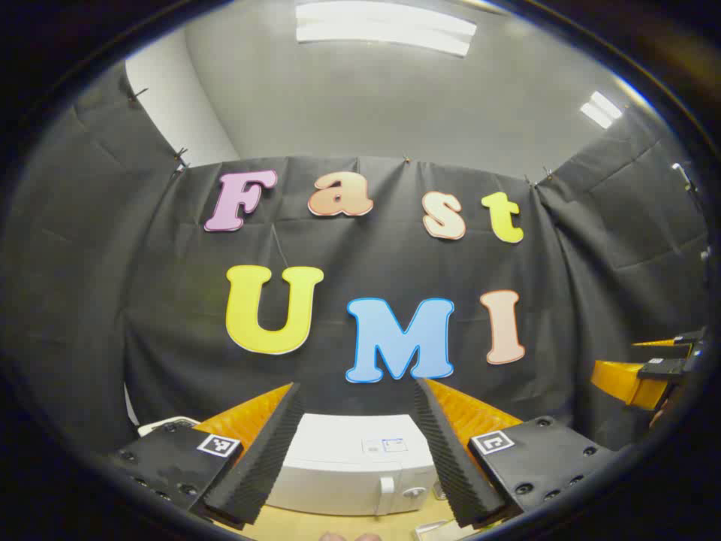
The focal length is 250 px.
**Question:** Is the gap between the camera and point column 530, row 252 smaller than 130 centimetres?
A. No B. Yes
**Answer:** B. Yes

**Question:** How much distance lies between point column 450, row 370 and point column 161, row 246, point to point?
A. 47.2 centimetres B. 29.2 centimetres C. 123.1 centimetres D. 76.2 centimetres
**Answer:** C. 123.1 centimetres

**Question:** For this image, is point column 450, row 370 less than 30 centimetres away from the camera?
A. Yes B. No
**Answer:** B. No

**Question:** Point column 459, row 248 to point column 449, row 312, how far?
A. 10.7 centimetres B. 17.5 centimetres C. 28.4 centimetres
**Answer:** C. 28.4 centimetres

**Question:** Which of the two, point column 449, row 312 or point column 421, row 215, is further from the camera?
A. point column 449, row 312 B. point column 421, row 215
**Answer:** B. point column 421, row 215

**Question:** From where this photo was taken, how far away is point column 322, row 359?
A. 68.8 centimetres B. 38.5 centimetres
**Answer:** A. 68.8 centimetres

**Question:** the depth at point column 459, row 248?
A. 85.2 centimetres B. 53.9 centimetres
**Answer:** A. 85.2 centimetres

